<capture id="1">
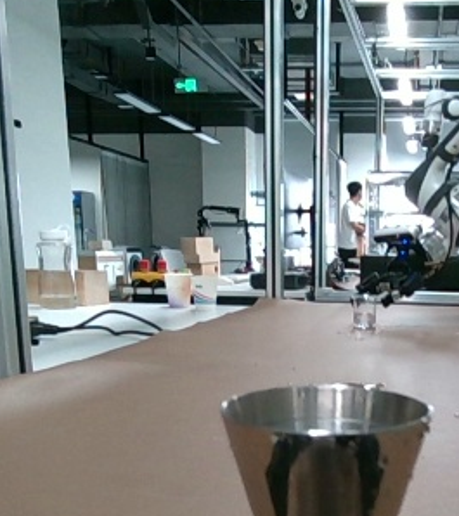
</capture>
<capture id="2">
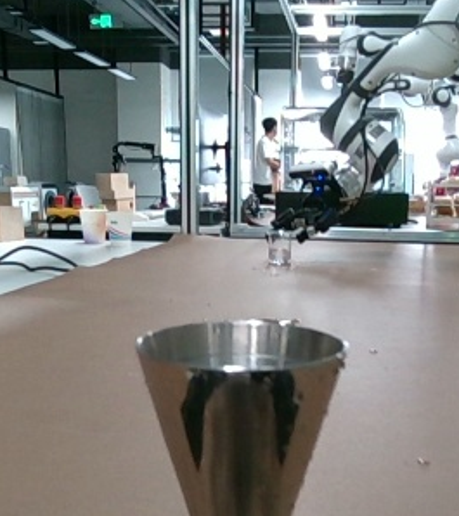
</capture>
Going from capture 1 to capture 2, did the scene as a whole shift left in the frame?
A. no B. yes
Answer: B
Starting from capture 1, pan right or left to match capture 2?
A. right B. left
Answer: A
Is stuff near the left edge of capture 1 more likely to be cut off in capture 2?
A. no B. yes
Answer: B
